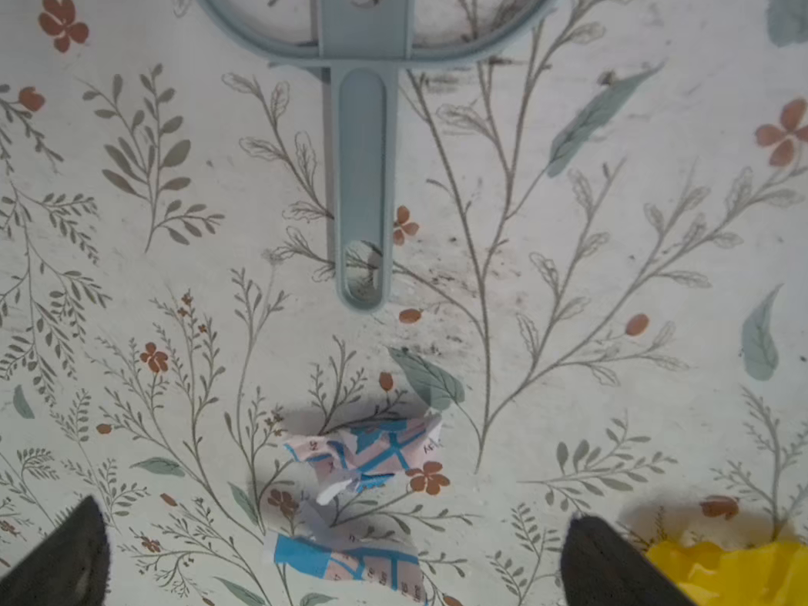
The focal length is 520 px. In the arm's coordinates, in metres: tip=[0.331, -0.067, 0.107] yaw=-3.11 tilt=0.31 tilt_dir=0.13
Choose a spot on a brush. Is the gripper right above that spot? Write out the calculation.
Brush: pixel (363, 163)
Going straight down, the gripper lands at: (418, 275)
Error right in the picture ≈ -0.020 m
Error up in the picture ≈ 0.036 m
Picture right, in the arm's axes = (cos(yaw), sin(yaw)) = (cos(-3.11), sin(-3.11)) = (-1.000, -0.032)
Picture up, in the arm's axes = (-sin(yaw), cos(yaw)) = (0.032, -1.000)
Move = error right × picture right + error up × picture up = -0.020 × (-1.000, -0.032) + 0.036 × (0.032, -1.000) = (0.021, -0.035) m
Goal = tip + move = (0.331, -0.067) + (0.021, -0.035) = (0.352, -0.102) m
Distance to move = √(0.021² + (-0.035)²) = 0.041 m
Lined up (within 0.02 m)? 0.041 ≥ 0.02, so no
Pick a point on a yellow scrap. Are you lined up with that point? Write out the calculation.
Yellow scrap: pixel (741, 590)
Going straight down, the gripper lands at: (418, 275)
Error right in the picture ≈ 0.118 m
Error up in the picture ≈ -0.087 m
Picture right, in the arm's axes = (cos(yaw), sin(yaw)) = (cos(-3.11), sin(-3.11)) = (-1.000, -0.032)
Picture up, in the arm's axes = (-sin(yaw), cos(yaw)) = (0.032, -1.000)
Move = error right × picture right + error up × picture up = 0.118 × (-1.000, -0.032) + (-0.087) × (0.032, -1.000) = (-0.121, 0.083) m
Goal = tip + move = (0.331, -0.067) + (-0.121, 0.083) = (0.210, 0.016) m
Distance to move = √((-0.121)² + 0.083²) = 0.147 m
Lined up (within 0.02 m)? 0.147 ≥ 0.02, so no
